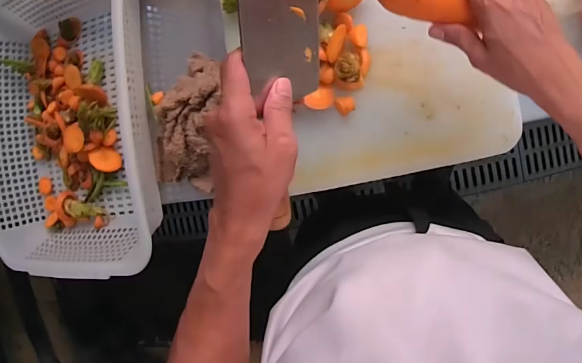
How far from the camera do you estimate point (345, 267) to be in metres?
0.393

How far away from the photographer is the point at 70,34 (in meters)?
0.594

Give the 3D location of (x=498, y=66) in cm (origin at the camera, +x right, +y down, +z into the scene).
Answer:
(15.9, -8.8, 28.3)

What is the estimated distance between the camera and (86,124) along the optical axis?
1.807 feet

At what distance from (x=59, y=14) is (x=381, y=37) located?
55.4 centimetres

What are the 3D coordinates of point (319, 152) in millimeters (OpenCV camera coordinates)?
(34, -35, 499)

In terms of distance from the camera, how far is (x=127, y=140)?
472mm

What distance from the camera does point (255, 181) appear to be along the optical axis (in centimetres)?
29.8

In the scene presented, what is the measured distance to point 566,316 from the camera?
0.269 meters

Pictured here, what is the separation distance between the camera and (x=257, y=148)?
290 mm

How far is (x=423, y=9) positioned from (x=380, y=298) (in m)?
0.240

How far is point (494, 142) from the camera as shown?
1.489 feet

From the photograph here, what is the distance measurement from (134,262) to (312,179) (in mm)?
252

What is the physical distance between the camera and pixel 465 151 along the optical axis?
0.463m

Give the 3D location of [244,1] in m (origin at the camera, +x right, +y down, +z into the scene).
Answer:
(-0.037, -0.124, 0.273)
